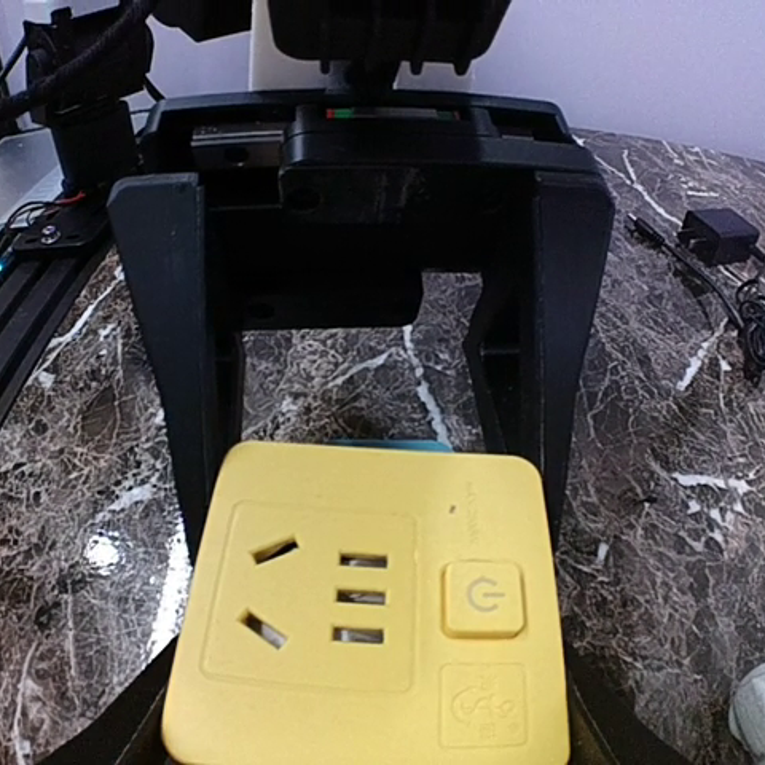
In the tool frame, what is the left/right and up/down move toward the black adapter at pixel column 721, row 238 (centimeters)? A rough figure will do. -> Right: 23 centimetres; up: 5 centimetres
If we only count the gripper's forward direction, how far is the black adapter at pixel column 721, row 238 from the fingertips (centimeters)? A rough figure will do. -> 24 centimetres
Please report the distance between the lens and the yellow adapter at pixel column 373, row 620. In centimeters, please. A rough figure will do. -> 7 centimetres
